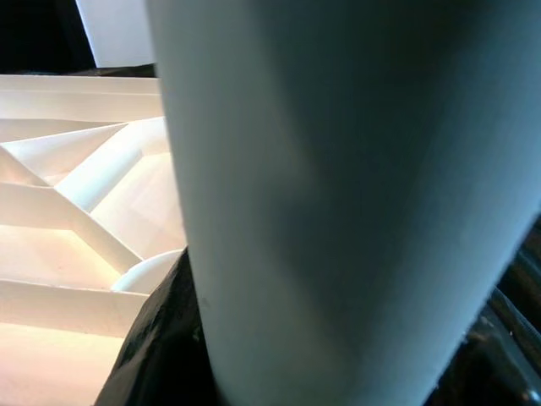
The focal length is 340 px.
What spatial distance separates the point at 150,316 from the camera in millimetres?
63

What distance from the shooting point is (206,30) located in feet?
0.138

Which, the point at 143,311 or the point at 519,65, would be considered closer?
the point at 519,65

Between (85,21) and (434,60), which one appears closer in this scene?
(434,60)

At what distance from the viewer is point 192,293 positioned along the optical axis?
0.065 m

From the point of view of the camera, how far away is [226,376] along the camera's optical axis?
6.0cm

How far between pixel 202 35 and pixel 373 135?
0.081 feet

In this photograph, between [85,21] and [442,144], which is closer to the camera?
[442,144]

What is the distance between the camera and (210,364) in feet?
0.204

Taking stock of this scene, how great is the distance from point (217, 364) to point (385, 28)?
0.058 meters

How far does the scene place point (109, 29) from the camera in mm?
494

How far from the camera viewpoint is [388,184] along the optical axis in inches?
1.71

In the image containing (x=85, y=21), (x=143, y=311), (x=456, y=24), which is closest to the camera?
(x=456, y=24)

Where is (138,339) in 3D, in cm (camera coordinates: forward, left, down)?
(6.0, 2.4, 2.5)

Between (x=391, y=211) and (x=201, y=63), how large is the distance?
0.032 metres

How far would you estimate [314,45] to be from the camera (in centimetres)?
3.9

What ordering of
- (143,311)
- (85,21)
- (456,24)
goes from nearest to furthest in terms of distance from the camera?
(456,24)
(143,311)
(85,21)

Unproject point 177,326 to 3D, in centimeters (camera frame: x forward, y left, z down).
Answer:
(6.0, 1.7, 2.2)

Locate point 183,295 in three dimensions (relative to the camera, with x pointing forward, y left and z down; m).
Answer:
(0.064, 0.016, 0.018)

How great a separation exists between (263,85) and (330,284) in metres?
0.030

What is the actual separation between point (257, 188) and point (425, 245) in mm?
25

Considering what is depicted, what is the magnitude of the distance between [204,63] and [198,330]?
44 mm

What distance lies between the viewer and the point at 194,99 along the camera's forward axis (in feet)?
0.156
